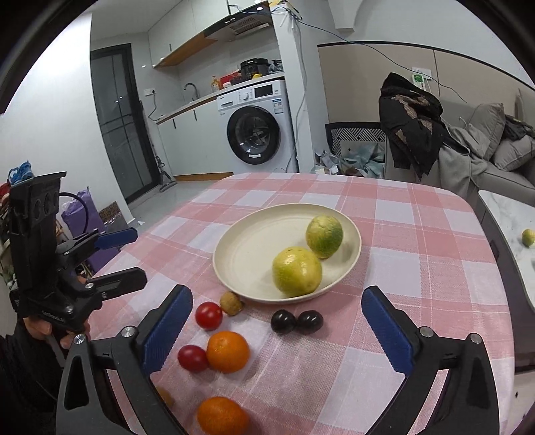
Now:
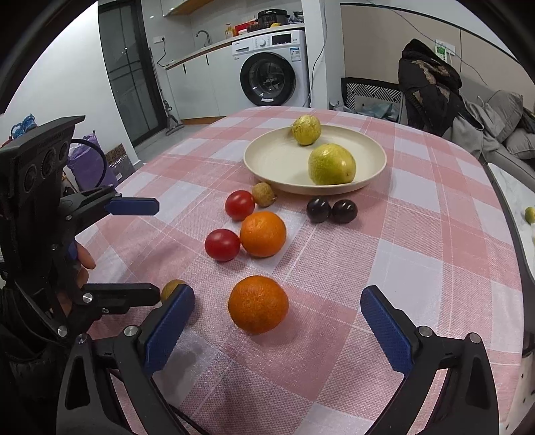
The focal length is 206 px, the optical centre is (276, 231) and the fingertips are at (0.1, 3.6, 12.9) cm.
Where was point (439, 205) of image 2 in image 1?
[421, 287]
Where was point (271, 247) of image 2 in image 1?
[233, 367]
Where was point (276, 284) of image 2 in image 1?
[236, 406]
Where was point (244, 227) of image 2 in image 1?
[210, 346]
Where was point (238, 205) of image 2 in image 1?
[206, 319]
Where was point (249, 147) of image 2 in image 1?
[219, 243]
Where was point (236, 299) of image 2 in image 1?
[201, 418]
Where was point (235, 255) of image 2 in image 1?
[205, 368]
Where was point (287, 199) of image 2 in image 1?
[255, 306]
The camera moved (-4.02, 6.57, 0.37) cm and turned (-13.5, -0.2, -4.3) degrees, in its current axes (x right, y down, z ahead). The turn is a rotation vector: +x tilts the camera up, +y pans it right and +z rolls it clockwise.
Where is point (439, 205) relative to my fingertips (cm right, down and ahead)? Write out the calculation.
Same point in image 1: (421, 287)
Lens distortion: too large to triangulate
Depth by eye ≈ 20.4 cm
Right of the camera ≈ 21.2 cm
Down from the camera ≈ -3.3 cm
From the fingertips = (right, down, depth) - fingertips = (21.2, -3.3, 20.4) - (0.1, 3.6, 12.9) = (21.1, -6.9, 7.5) cm
If I closed now, would that point be between the fingertips? no
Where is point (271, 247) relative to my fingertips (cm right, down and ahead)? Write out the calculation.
Same point in image 1: (233, 367)
Lens distortion: too large to triangulate
Depth by eye ≈ 17.2 cm
Right of the camera = (x - centre x) · depth / focal length = (271 - 276) · 17.2 / 206 = -0.4 cm
Down from the camera = (y - centre y) · depth / focal length = (247 - 231) · 17.2 / 206 = 1.3 cm
From the fingertips = (right, down, depth) - fingertips = (-0.4, 1.3, 17.2) - (0.1, 3.6, 12.9) = (-0.5, -2.3, 4.3) cm
If I closed now, would that point be between the fingertips? no
